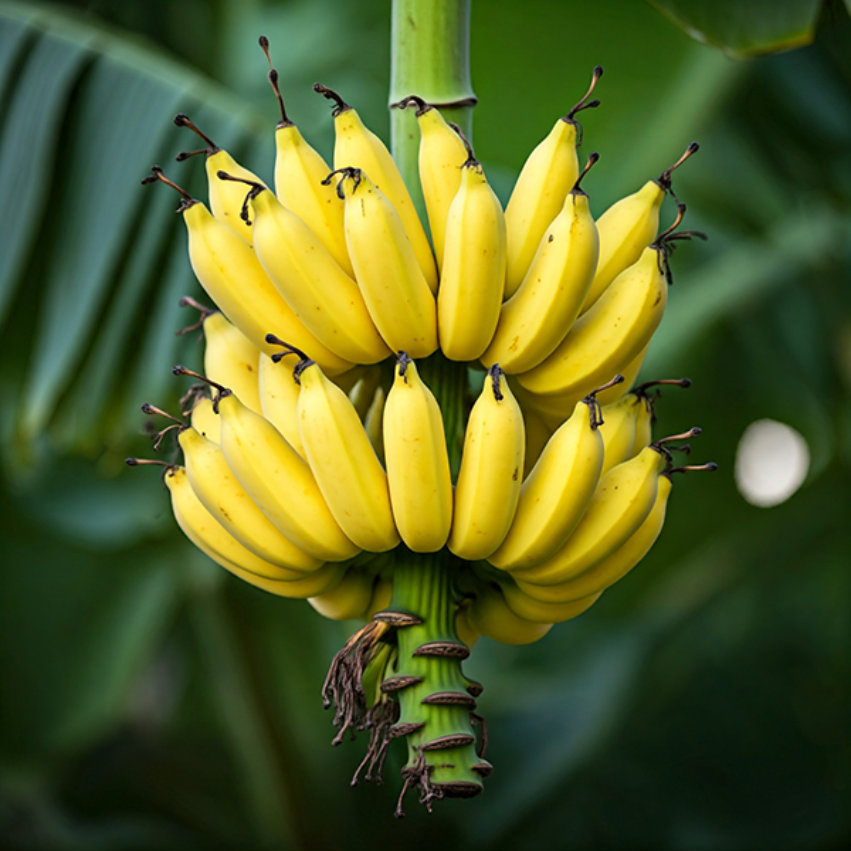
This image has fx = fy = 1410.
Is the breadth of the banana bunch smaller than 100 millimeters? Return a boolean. False
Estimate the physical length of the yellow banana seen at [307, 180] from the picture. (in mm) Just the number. 155
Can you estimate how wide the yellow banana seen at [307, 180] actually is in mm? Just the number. 36
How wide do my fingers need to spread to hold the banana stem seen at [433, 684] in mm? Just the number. 48
